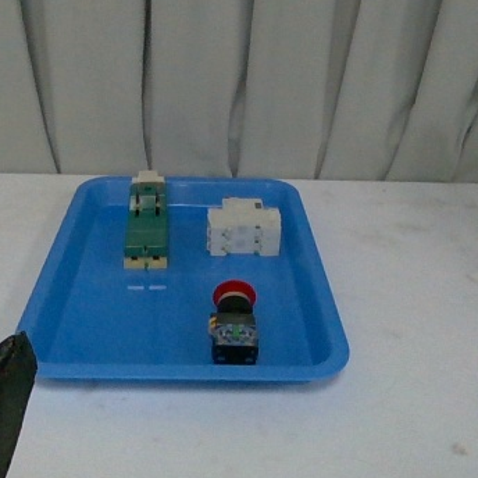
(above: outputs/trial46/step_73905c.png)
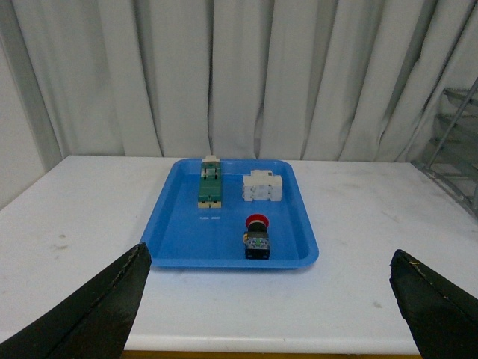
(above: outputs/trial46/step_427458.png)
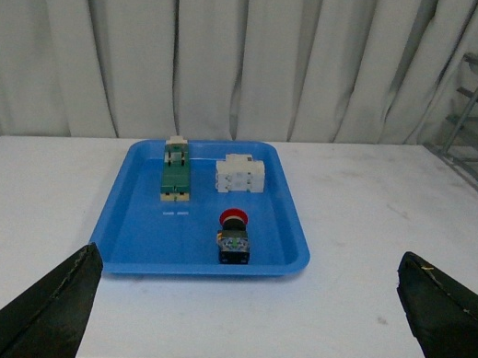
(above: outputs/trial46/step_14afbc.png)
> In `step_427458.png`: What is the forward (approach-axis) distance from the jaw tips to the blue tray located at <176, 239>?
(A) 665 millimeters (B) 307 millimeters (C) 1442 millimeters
B
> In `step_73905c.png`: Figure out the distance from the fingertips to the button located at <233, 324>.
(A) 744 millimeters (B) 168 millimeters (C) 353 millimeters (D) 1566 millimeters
C
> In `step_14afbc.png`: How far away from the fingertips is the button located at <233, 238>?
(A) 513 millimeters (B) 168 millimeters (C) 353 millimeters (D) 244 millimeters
C
